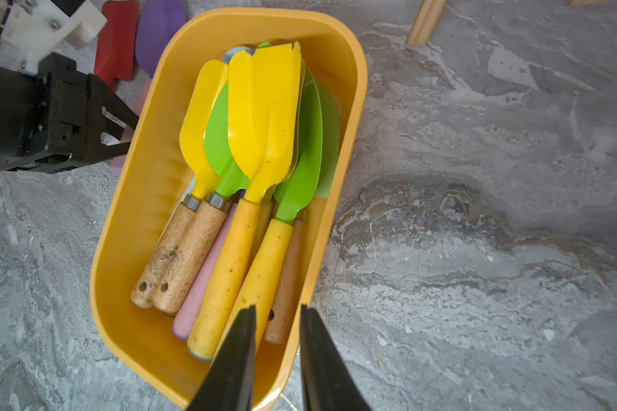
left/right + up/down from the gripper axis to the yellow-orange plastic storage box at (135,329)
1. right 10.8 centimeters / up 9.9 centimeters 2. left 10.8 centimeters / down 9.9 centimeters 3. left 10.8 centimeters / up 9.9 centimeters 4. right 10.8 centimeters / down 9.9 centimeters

2. left 10.8 centimeters / down 9.9 centimeters

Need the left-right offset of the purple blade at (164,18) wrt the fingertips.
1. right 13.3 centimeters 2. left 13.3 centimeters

2. left 13.3 centimeters

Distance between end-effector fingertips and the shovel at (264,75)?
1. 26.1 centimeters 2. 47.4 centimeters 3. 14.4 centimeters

3. 14.4 centimeters

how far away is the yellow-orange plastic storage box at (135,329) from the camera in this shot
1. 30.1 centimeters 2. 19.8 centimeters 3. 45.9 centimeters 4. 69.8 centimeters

2. 19.8 centimeters

